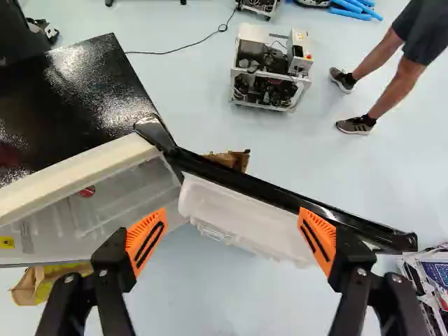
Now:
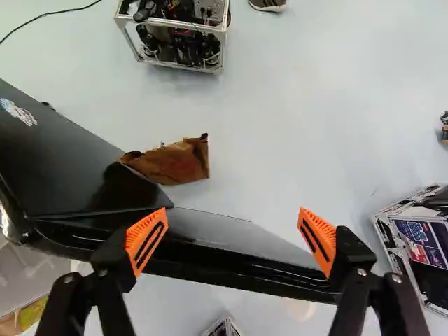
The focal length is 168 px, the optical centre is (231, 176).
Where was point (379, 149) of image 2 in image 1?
[401, 195]
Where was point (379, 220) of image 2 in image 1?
[405, 263]
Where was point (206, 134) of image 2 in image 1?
[248, 150]
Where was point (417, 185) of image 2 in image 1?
[442, 237]
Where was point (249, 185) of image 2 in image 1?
hidden
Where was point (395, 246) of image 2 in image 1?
[424, 292]
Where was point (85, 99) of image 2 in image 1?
hidden
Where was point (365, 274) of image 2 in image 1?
on the gripper
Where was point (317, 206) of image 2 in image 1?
hidden
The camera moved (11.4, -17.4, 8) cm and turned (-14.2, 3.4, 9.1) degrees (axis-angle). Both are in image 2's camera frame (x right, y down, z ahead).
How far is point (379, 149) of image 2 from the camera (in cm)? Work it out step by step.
In image 1: (401, 195)
Lens distortion: too large to triangulate
Depth by eye: about 120.1 cm
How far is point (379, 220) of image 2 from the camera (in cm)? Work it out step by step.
In image 1: (405, 263)
Lens distortion: too large to triangulate
Depth by eye: about 100.6 cm
